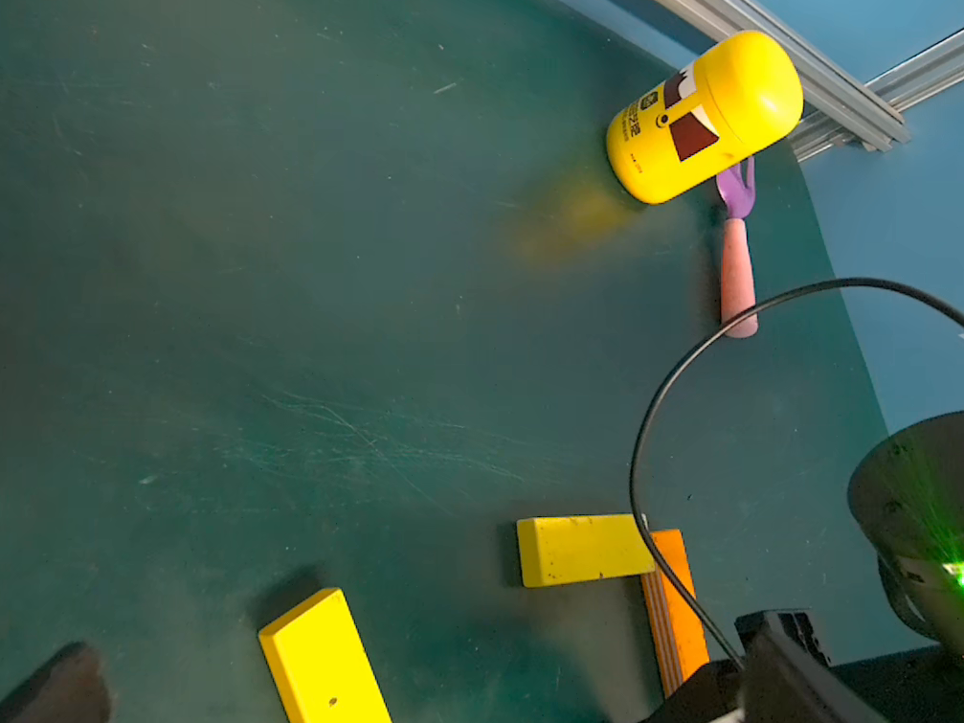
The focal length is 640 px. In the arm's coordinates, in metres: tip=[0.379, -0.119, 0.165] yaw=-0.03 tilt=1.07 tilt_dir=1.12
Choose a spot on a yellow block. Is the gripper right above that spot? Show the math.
Yellow block: pixel (317, 663)
Spot straight below the gripper: (142, 621)
Gap right in the image ≈ 0.057 m
Gap up in the image ≈ -0.012 m
Image right, in the arm's axes = (cos(yaw), sin(yaw)) = (cos(-0.03), sin(-0.03)) = (1.000, -0.030)
Image up, in the arm's axes = (-sin(yaw), cos(yaw)) = (0.030, 1.000)
Move = gap right * image right + gap up * image up = 0.057 * (1.000, -0.030) + (-0.012) * (0.030, 1.000) = (0.057, -0.014) m
New position = tip + move = (0.379, -0.119) + (0.057, -0.014) = (0.436, -0.133) m
Distance to move = sqrt(0.057^2 + (-0.014)^2) = 0.059 m
Lined up (within 0.02 m)? 0.059 >= 0.02, so no
